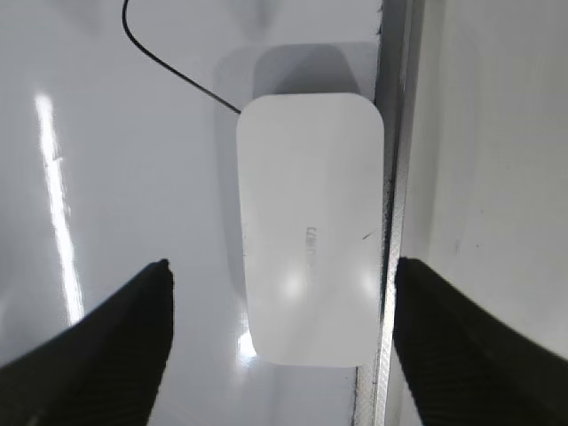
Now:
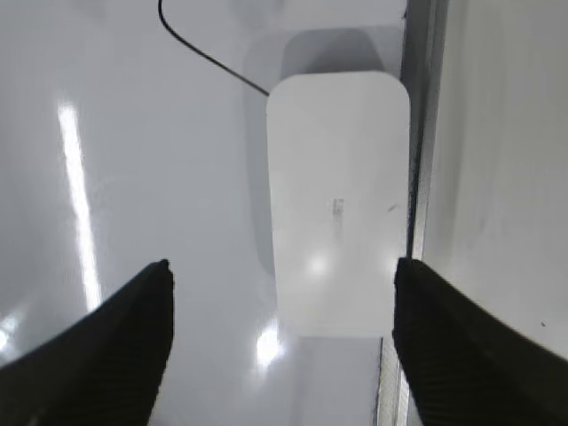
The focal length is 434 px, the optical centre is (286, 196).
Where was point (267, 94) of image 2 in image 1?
[238, 112]
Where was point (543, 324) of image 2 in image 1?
hidden
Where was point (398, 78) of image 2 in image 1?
[372, 100]
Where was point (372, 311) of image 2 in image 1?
[347, 339]
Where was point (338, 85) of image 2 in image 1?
[311, 106]
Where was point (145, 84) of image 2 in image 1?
[106, 99]
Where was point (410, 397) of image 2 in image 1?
[386, 418]
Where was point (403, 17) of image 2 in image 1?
[377, 33]
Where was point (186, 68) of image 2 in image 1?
[151, 83]
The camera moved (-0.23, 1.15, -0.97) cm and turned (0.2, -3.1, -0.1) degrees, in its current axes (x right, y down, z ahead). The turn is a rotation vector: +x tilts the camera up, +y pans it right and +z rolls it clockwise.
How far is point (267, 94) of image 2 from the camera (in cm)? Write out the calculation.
In image 1: (238, 112)
Lens distortion: small
With the camera's turn undone = (238, 112) rotated by (-0.2, 3.1, 0.1) degrees = (262, 114)
Parallax in y = 114 - 94 = 20 px
Pixels from centre = 114 - 196 = -82 px
Depth = (focal length × move down - pixels from centre × move ahead) / parallax = (434 × 1.15 - (-82) × (-0.97)) / 20 = (499.1 - 79.54) / 20 = 419.56 / 20 = 21.0 cm
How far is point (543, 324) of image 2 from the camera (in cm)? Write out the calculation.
In image 1: hidden, so can't triangulate
Depth by eye ≈ 24.3 cm
